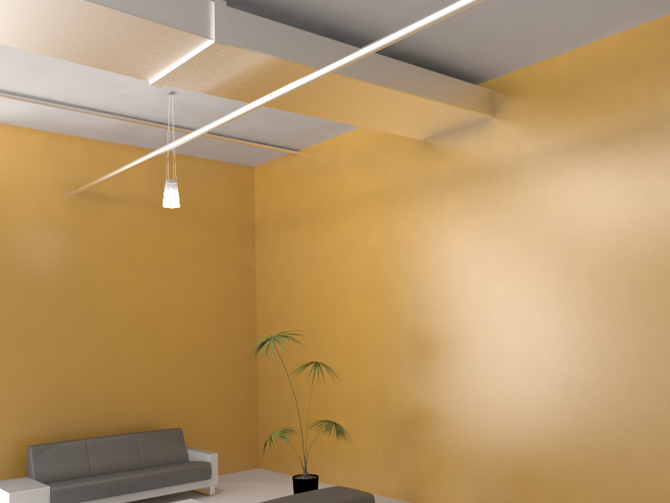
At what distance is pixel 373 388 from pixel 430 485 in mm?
1325

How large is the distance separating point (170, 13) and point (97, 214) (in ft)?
15.0

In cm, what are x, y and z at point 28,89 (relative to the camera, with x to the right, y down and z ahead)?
(-317, -167, 700)

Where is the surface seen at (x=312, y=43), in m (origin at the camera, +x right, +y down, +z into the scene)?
(-0.18, -1.67, 5.50)

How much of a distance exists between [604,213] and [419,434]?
10.4ft

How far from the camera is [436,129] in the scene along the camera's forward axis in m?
7.41

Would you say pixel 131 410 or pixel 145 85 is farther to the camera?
pixel 131 410

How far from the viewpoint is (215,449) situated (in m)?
9.39

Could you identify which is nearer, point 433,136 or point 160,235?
point 433,136

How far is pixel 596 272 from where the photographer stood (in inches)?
241

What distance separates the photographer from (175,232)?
369 inches

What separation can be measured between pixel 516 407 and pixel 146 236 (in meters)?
5.24

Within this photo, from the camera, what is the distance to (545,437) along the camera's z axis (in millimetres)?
6390

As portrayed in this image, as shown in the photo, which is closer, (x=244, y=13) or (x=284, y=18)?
(x=244, y=13)

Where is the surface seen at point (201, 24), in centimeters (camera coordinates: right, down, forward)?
(-95, -161, 482)

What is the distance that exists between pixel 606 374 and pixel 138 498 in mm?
5128

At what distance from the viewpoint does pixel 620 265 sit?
19.5 ft

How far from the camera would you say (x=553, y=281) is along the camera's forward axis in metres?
6.43

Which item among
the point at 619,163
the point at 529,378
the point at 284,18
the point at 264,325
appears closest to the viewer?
the point at 284,18

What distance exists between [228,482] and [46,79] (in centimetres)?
543

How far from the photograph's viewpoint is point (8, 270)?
310 inches

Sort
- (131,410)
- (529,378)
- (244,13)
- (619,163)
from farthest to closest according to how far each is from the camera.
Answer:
(131,410) → (529,378) → (619,163) → (244,13)

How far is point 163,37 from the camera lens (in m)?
4.81
